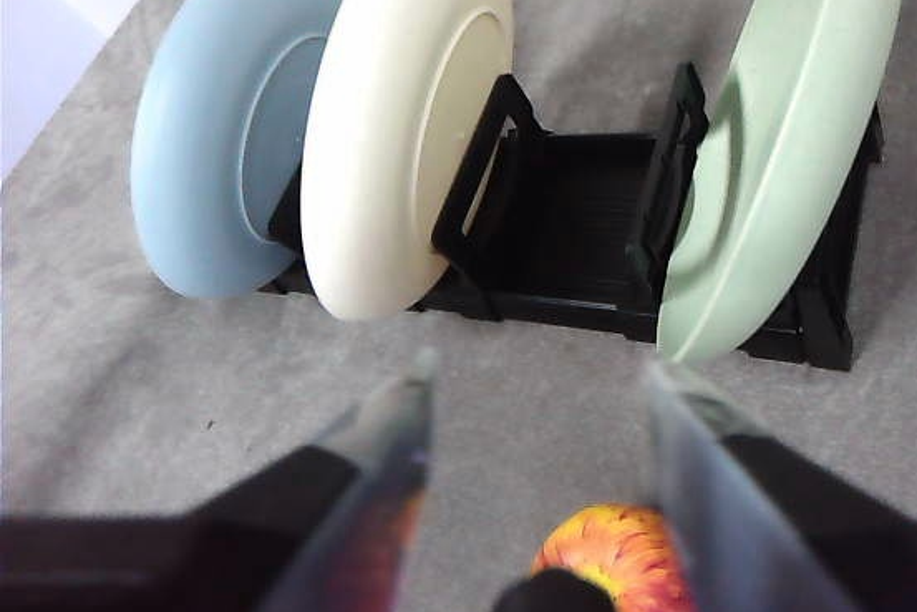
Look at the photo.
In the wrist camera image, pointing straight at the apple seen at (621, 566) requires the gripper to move down.
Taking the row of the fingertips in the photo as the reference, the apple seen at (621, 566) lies below it.
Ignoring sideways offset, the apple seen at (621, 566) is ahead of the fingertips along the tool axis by 8 centimetres.
